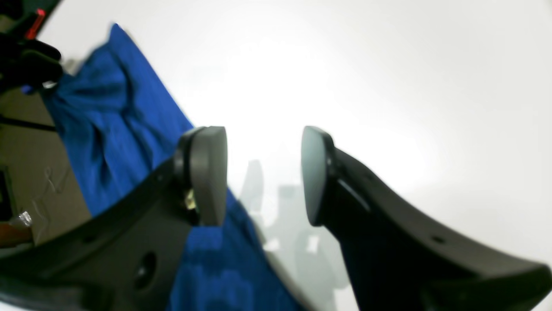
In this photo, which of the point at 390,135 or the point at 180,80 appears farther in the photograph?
the point at 180,80

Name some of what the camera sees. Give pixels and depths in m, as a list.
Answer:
- shirt [112, 129]: 0.277 m

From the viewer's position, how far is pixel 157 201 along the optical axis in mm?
69

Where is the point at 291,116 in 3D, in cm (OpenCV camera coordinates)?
(1.3, -3.4, 20.9)

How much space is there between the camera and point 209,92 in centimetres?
24.3

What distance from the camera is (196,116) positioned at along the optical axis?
0.245 m

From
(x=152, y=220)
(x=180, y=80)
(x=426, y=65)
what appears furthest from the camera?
(x=180, y=80)

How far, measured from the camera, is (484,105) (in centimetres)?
16.1

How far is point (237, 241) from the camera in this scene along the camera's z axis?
0.684ft

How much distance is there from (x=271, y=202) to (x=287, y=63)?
0.127m

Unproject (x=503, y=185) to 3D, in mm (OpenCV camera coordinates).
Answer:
(150, 20, 155)

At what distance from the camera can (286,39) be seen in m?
0.221

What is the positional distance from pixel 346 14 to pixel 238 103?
0.123m

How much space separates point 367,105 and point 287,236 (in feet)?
0.407

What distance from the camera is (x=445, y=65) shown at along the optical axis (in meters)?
0.171

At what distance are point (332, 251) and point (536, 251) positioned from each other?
128 mm

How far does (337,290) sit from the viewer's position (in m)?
0.179

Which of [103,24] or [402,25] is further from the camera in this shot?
[103,24]
